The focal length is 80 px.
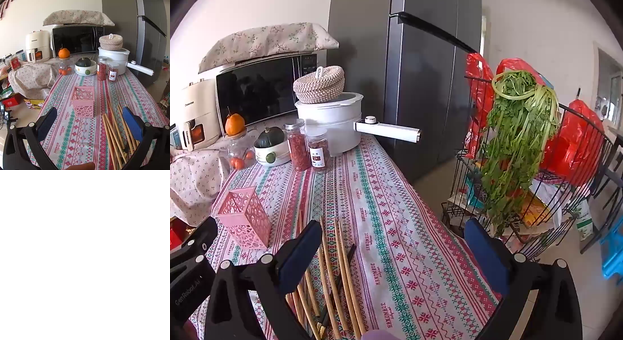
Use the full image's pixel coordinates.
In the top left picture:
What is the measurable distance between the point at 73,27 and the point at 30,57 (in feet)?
1.467

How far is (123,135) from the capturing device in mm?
215

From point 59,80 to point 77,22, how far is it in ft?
1.546

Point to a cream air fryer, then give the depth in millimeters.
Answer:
[37, 45], 540 millimeters

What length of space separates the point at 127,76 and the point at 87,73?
30.6 centimetres

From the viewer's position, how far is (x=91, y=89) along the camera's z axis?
298 mm

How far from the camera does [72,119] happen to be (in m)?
0.296

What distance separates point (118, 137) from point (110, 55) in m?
0.451

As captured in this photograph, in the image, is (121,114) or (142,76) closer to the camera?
(121,114)

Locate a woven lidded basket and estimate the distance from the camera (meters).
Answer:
[111, 41], 0.413 meters

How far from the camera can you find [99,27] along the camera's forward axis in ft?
1.893

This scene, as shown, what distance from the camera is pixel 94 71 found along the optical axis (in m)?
0.534

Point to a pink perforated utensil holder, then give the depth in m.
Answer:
(83, 102), 0.248 m

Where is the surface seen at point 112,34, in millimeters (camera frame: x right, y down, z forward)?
(188, -354, 462)

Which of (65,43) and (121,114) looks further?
(65,43)

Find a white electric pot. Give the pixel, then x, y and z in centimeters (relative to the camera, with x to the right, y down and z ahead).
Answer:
[112, 59], at (17.7, -16.7, 47.5)

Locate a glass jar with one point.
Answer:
(64, 65)

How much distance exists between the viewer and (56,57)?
0.611 metres

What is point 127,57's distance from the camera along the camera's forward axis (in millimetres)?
477

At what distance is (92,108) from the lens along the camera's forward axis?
26.4 cm

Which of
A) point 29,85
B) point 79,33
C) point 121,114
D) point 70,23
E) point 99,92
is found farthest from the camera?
point 29,85

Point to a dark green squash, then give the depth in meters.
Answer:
[83, 62], 0.535 meters

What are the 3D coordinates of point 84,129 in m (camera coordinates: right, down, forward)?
(-0.005, 0.158, 0.258)
